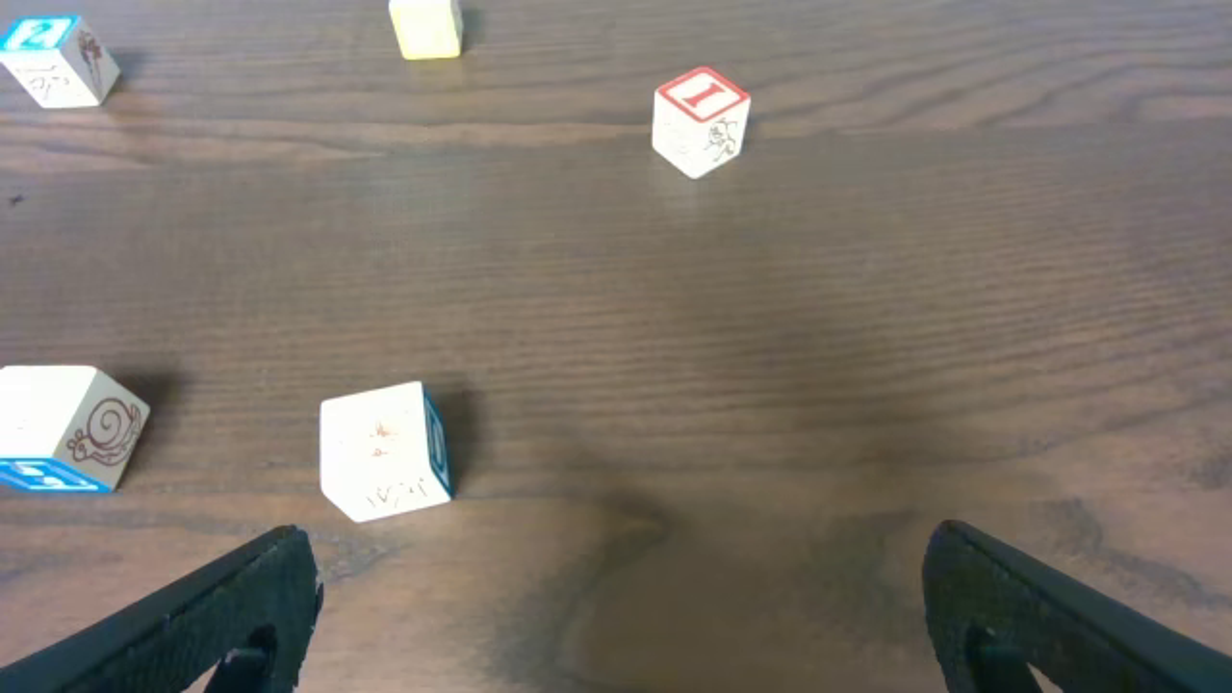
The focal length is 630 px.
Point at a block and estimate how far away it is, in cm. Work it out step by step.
Pixel: (74, 416)
Opposite edges: (75, 366), (75, 491)
Apparent size = 491 - 366 = 125 px
Physical size ~ 3.9 cm
Distance from the camera = focal length * physical size / apparent size = 630 * 3.9 / 125 = 19.7 cm
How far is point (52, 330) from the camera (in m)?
0.235
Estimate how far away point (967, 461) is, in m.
0.203
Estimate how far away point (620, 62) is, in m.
0.323
